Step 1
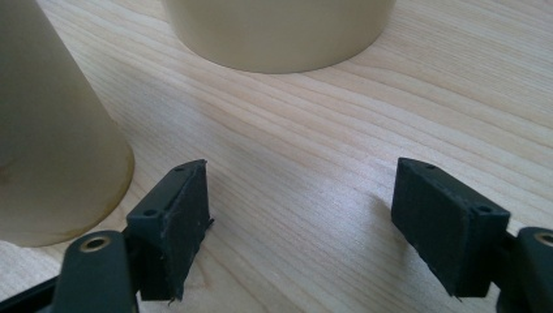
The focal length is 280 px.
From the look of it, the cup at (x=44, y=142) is 2.9 inches from the camera.
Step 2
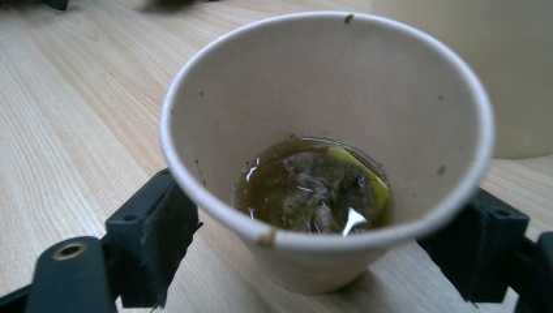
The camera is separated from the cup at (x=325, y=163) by 3.9 inches.
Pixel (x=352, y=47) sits 3.5 inches from the camera.
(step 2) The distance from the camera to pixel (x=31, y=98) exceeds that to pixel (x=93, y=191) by 2.2 inches.
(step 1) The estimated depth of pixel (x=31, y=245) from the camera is 3.9 inches.
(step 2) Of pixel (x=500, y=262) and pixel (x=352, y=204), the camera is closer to pixel (x=500, y=262).
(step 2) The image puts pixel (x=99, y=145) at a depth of 6.9 inches.
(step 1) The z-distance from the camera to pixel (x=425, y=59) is 5.8 inches.
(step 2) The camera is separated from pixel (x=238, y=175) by 3.8 inches.
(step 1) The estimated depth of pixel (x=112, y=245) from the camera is 2.2 inches.
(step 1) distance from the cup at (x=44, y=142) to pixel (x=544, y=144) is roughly 7.2 inches
